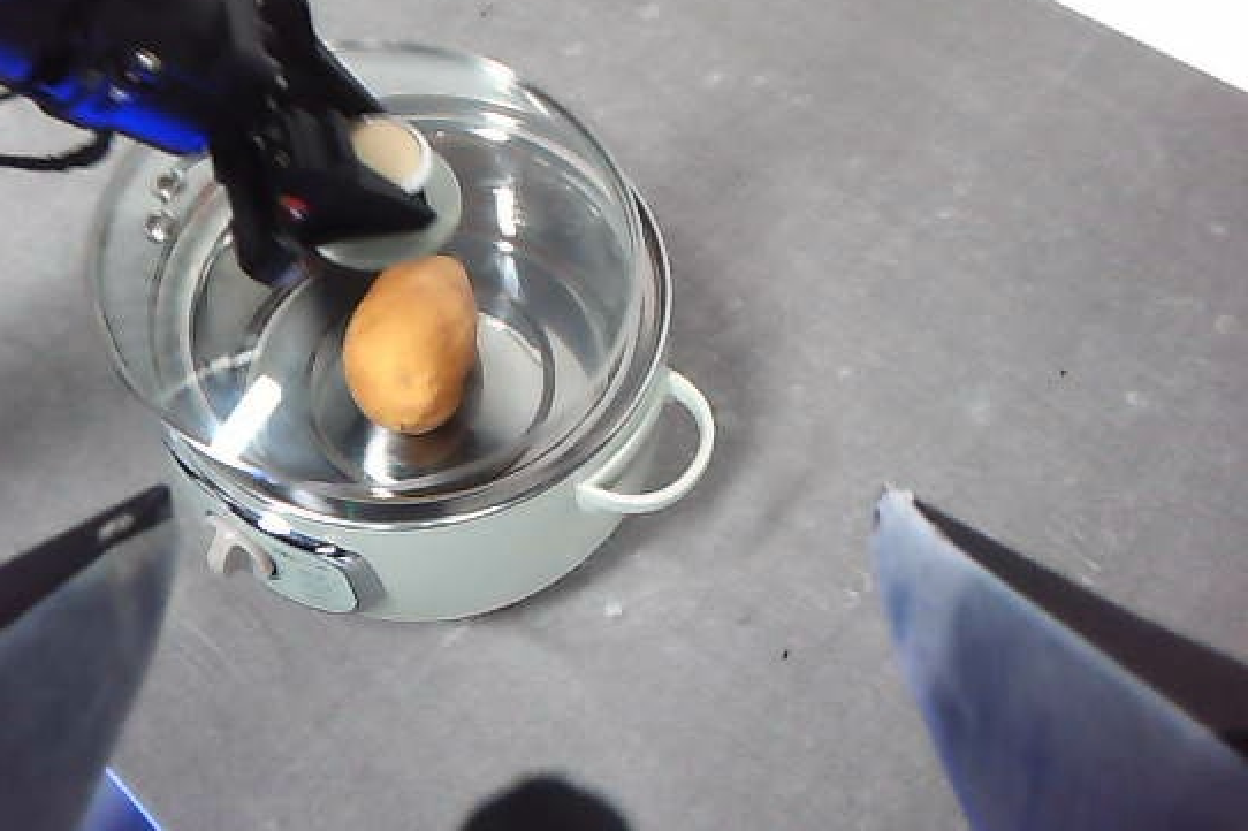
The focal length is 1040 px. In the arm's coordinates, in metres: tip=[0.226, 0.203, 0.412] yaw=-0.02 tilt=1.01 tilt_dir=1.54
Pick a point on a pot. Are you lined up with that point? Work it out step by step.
Pot: pixel (463, 521)
Going straight down, the gripper lands: below the image
Gap right in the image ≈ -0.016 m
Gap up in the image ≈ 0.121 m
Image right, in the arm's axes = (cos(yaw), sin(yaw)) = (cos(-0.02), sin(-0.02)) = (1.000, -0.020)
Image up, in the arm's axes = (-sin(yaw), cos(yaw)) = (0.020, 1.000)
Move = gap right · image right + gap up · image up = -0.016 · (1.000, -0.020) + 0.121 · (0.020, 1.000) = (-0.014, 0.121) m
New position = tip + move = (0.226, 0.203) + (-0.014, 0.121) = (0.212, 0.324) m
Length of the move = √((-0.014)² + 0.121²) = 0.122 m
Lined up (within 0.02 m)? 0.122 ≥ 0.02, so no
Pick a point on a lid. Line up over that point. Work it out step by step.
Lid: pixel (549, 235)
Going straight down, the gripper lands: below the image
Gap right in the image ≈ 0.020 m
Gap up in the image ≈ 0.300 m
Image right, in the arm's axes = (cos(yaw), sin(yaw)) = (cos(-0.02), sin(-0.02)) = (1.000, -0.020)
Image up, in the arm's axes = (-sin(yaw), cos(yaw)) = (0.020, 1.000)
Move = gap right · image right + gap up · image up = 0.020 · (1.000, -0.020) + 0.300 · (0.020, 1.000) = (0.026, 0.300) m
New position = tip + move = (0.226, 0.203) + (0.026, 0.300) = (0.252, 0.503) m
Length of the move = √(0.026² + 0.300²) = 0.301 m
Lined up before the move (within 0.02 m)? 0.301 ≥ 0.02, so no
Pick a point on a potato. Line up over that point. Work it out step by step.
Potato: pixel (413, 344)
Going straight down, the gripper lands: below the image
Gap right in the image ≈ -0.046 m
Gap up in the image ≈ 0.222 m
Image right, in the arm's axes = (cos(yaw), sin(yaw)) = (cos(-0.02), sin(-0.02)) = (1.000, -0.020)
Image up, in the arm's axes = (-sin(yaw), cos(yaw)) = (0.020, 1.000)
Move = gap right · image right + gap up · image up = -0.046 · (1.000, -0.020) + 0.222 · (0.020, 1.000) = (-0.042, 0.223) m
New position = tip + move = (0.226, 0.203) + (-0.042, 0.223) = (0.184, 0.426) m
Length of the move = √((-0.042)² + 0.223²) = 0.227 m
Lined up before the move (within 0.02 m)? 0.227 ≥ 0.02, so no
